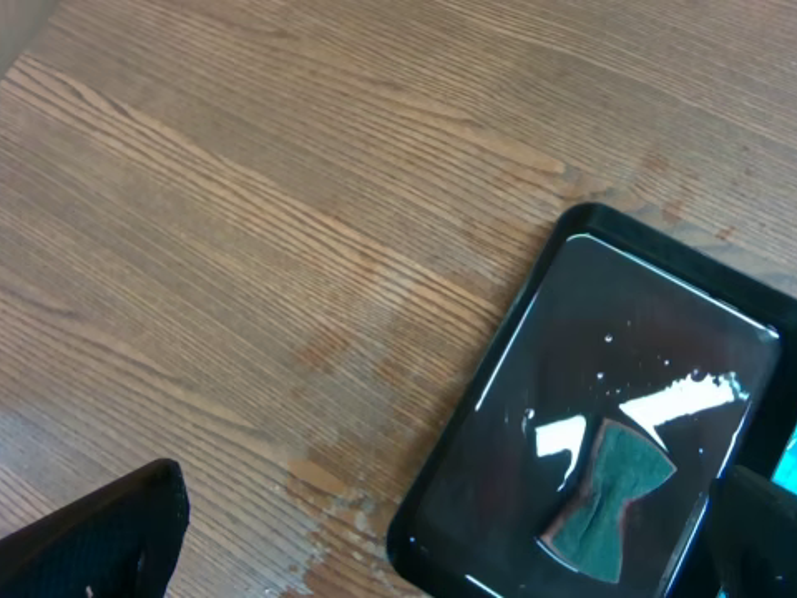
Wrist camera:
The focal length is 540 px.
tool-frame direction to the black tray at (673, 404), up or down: down
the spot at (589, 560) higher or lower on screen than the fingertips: lower
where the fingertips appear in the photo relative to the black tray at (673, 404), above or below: below
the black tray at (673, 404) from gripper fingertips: 0.317 metres
